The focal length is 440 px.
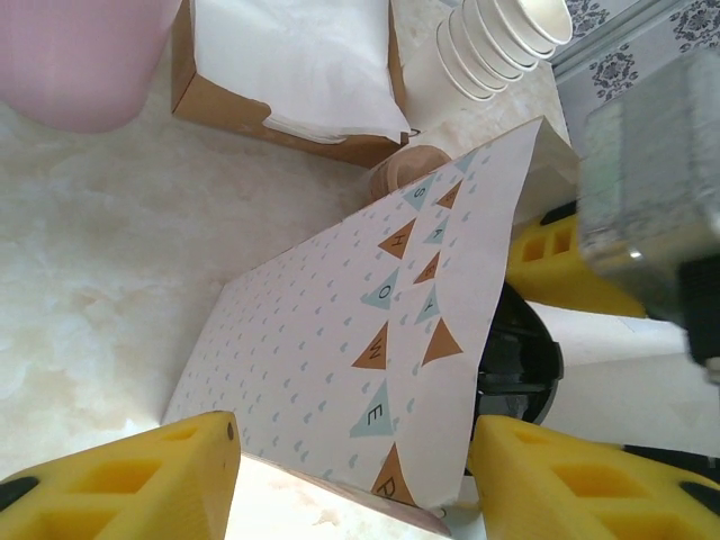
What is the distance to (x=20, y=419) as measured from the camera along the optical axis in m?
0.252

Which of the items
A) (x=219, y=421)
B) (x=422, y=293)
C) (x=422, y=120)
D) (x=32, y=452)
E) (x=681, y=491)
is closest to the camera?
(x=681, y=491)

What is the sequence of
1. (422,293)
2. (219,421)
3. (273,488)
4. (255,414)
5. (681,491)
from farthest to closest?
(273,488) → (255,414) → (422,293) → (219,421) → (681,491)

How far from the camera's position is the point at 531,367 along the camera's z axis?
181 mm

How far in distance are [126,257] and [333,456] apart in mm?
250

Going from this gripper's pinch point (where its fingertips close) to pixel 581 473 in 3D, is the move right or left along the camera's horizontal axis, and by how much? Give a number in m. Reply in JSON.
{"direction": "right", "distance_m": 0.036}

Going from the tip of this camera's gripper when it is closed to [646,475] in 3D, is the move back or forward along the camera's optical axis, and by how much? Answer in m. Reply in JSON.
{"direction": "back", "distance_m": 0.028}

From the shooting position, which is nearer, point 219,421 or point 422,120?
point 219,421

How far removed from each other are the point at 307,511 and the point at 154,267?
0.711 ft

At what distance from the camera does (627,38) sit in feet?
2.534

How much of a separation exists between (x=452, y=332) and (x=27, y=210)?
0.964ft

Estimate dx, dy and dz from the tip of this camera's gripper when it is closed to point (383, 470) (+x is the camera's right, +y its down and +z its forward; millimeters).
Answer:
(6, 11, 8)

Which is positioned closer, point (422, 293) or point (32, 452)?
point (422, 293)

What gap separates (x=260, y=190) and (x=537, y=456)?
0.346 meters

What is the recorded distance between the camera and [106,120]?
308 mm

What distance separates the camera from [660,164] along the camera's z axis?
0.241ft

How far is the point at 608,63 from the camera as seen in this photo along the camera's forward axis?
0.802 m

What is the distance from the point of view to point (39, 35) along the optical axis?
22.8 cm

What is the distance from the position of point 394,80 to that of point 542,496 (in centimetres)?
45.2

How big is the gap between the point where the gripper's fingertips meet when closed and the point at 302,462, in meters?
0.044

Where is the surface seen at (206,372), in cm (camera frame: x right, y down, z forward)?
(-8.5, 5.8, 25.6)

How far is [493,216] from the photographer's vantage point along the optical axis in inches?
4.64

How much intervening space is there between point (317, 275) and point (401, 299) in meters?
0.071

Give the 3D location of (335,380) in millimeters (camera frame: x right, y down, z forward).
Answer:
(-5, 33, 136)

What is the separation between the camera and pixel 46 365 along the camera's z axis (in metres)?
0.265

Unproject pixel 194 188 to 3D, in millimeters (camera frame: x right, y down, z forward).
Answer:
(-125, -67, 349)

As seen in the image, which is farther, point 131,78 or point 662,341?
point 131,78
